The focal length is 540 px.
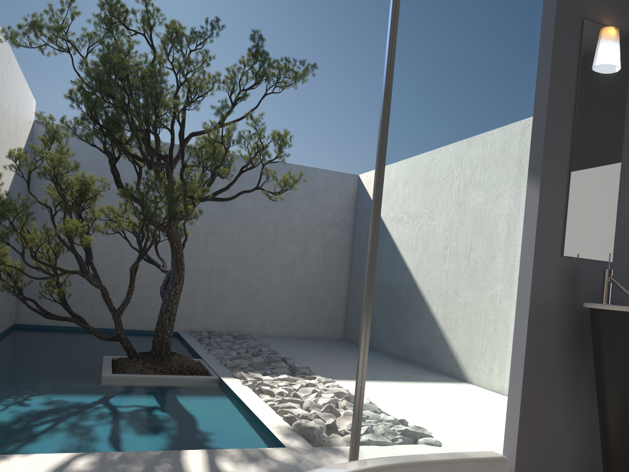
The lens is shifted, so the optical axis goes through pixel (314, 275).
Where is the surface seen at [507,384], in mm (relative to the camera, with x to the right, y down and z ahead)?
(1043, 590, 2943)

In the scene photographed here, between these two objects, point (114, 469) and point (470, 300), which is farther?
point (470, 300)

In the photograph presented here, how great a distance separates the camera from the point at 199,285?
321 inches

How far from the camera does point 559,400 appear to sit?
2.93 m

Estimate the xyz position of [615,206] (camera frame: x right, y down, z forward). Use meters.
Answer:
(1.67, -0.38, 3.01)

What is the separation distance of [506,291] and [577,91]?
113cm

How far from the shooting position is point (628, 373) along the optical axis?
96.4 inches

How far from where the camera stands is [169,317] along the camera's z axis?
5055mm

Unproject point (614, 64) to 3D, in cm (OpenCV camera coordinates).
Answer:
(161, -113, 291)

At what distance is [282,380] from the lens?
16.3ft

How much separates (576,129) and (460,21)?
846mm

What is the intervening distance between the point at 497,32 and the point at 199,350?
4.82 meters

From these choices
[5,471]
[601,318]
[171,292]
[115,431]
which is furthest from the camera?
[171,292]

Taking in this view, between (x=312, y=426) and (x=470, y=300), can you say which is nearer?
(x=470, y=300)

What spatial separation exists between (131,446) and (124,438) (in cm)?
15

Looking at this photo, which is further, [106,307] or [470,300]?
[106,307]

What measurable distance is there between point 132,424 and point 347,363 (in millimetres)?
3440

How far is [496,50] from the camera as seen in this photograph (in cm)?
286

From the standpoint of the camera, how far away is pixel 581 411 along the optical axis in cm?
298

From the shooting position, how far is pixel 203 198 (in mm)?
4688

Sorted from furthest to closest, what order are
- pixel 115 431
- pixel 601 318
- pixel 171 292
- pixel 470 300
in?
pixel 171 292, pixel 115 431, pixel 470 300, pixel 601 318

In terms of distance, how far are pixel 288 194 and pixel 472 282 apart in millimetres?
6038

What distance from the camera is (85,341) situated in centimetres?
665
